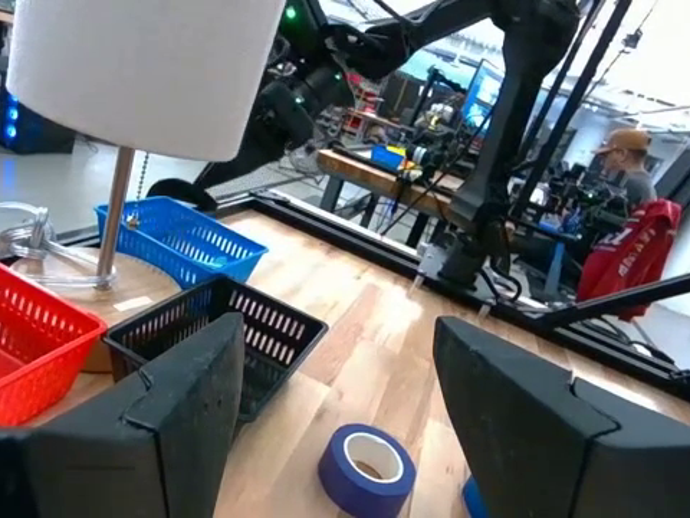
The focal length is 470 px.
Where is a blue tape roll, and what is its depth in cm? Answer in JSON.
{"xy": [368, 494], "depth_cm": 29.7}
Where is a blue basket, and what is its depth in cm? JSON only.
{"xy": [199, 239], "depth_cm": 54.5}
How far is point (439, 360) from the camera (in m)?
0.104
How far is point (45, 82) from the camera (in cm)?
26.3
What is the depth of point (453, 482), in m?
0.369
